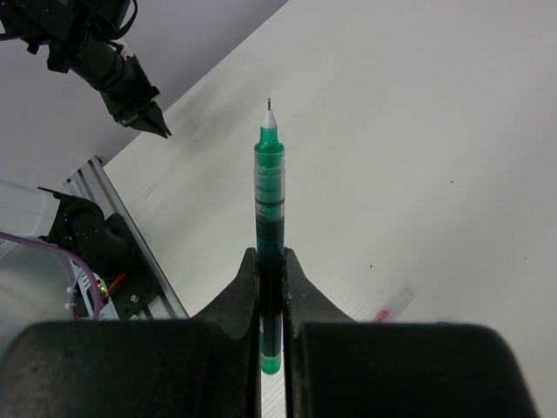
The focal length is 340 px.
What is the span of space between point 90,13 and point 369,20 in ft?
1.464

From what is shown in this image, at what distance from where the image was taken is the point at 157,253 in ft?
1.692

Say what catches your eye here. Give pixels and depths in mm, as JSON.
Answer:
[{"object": "green pen", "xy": [270, 192], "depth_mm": 106}]

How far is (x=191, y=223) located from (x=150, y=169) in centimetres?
17.5

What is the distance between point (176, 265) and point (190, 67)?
0.472 meters

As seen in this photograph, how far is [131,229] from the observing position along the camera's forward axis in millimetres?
562

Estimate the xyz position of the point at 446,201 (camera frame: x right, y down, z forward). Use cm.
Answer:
(19.3, -1.0, 38.5)

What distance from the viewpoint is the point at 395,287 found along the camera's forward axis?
361 millimetres

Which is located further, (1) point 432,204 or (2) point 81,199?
(2) point 81,199

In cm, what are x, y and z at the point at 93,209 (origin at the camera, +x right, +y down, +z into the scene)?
(-24.5, -0.1, 45.2)

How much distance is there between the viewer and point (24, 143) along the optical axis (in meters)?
0.642

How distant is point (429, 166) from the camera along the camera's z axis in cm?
41.5

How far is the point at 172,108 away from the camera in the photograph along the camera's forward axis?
27.51 inches

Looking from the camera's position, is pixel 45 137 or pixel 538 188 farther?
pixel 45 137

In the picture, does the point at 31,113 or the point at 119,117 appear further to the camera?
the point at 31,113

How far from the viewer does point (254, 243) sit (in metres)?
0.459

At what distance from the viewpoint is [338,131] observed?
498mm

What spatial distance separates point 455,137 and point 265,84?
344 millimetres
